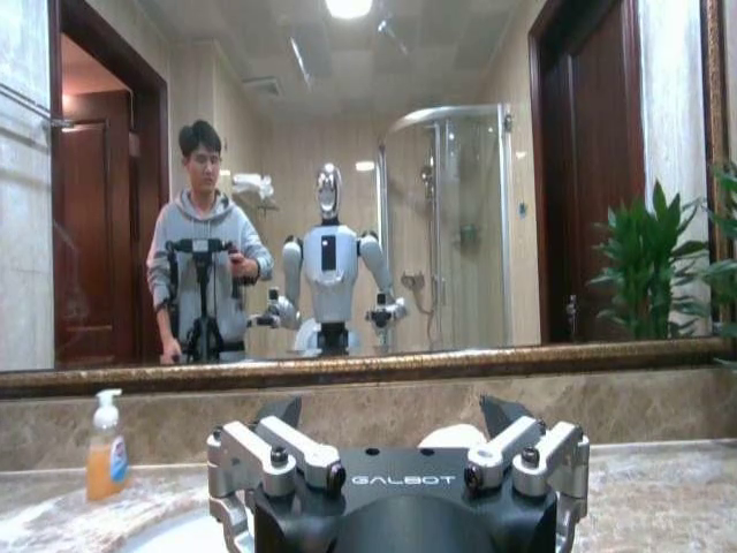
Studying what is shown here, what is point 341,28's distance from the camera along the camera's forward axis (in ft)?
6.810

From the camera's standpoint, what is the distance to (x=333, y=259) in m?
1.512

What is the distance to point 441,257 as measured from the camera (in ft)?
8.484

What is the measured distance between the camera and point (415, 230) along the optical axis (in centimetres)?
268.3

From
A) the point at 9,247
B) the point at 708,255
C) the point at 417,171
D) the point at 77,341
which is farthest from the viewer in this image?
the point at 417,171

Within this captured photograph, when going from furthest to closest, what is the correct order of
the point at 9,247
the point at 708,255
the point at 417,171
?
1. the point at 417,171
2. the point at 9,247
3. the point at 708,255

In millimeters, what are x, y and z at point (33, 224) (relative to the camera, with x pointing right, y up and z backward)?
(-1079, 123, -1175)

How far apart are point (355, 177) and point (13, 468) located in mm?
2249

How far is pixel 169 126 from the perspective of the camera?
196.4cm

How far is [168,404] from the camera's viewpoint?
0.715 meters

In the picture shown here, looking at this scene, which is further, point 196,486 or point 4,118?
point 4,118

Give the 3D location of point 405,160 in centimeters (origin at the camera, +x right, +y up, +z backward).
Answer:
(24.6, 63.3, -270.0)

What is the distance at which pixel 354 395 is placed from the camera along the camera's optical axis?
69.9cm

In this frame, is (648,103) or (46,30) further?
(46,30)

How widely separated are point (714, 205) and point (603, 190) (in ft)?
2.208

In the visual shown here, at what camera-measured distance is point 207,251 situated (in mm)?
1478

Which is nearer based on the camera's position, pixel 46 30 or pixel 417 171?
pixel 46 30

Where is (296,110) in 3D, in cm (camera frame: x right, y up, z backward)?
(-54.5, 90.1, -267.2)

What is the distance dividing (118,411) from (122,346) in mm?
1280

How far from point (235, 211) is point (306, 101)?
1239 millimetres

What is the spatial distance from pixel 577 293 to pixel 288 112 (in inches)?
82.14

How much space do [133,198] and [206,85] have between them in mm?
584

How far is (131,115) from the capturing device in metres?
1.850
